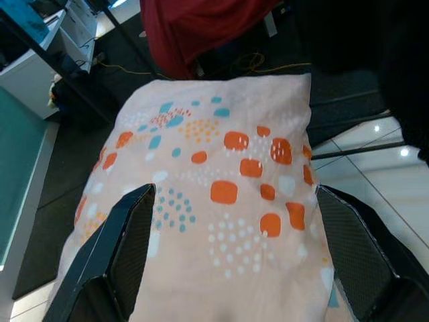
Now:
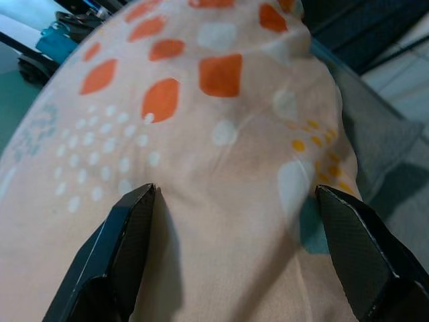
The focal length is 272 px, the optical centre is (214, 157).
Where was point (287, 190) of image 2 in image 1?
[308, 284]
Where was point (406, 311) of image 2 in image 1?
on the gripper
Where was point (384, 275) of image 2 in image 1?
on the gripper
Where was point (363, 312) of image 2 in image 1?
on the gripper
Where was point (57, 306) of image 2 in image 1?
on the gripper
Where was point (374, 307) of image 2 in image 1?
on the gripper
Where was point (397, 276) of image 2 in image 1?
on the gripper
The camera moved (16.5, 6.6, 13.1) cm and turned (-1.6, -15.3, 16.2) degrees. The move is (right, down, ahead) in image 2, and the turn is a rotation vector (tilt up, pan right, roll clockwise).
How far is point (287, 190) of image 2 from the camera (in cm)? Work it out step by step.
In image 1: (308, 284)
Lens distortion: small
Without the rotation = (308, 284) rotated by (1.6, 15.3, -16.2) degrees = (435, 248)
Disparity in x = 435 - 287 = 148 px
Pixels from centre = 435 - 214 = 221 px
Depth = (focal length * move right - pixels from centre * move ahead) / disparity = (272 * 16.5 - 221 * 13.1) / 148 = (4488 - 2895.1) / 148 = 1592.9 / 148 = 10.8 cm
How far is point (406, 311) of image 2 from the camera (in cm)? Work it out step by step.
In image 1: it moves with the camera, so can't triangulate
Depth ~ 7.0 cm
